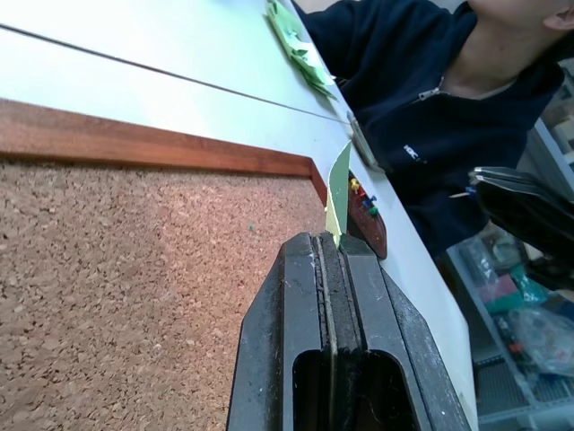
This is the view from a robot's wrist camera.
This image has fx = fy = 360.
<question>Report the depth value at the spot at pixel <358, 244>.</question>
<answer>~8.3 centimetres</answer>
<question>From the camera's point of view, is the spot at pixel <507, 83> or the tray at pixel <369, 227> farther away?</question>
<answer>The spot at pixel <507, 83></answer>
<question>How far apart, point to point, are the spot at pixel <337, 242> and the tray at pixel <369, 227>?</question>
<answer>~24.6 centimetres</answer>
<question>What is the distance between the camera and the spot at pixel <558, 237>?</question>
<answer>~18.6 centimetres</answer>
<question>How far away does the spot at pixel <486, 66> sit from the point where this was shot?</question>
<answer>~57.5 centimetres</answer>
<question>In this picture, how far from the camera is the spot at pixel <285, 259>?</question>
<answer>~7.9 centimetres</answer>
